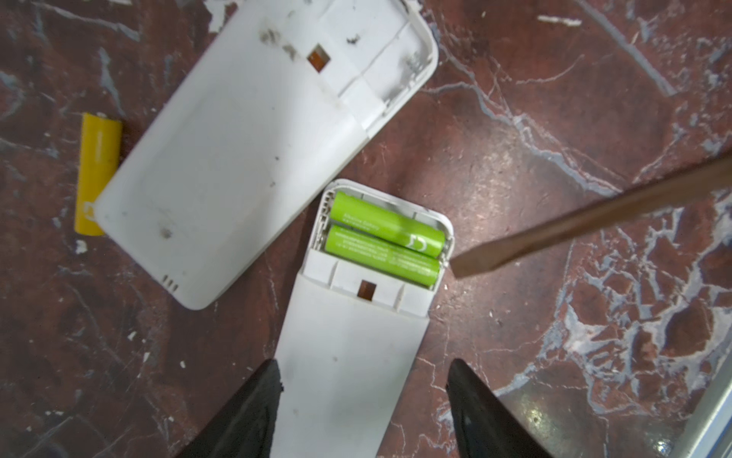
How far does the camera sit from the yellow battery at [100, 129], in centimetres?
9.3cm.
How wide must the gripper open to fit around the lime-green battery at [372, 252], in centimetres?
1.0cm.
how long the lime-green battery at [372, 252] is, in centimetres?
4.3cm.
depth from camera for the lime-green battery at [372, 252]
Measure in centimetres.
9.4cm.
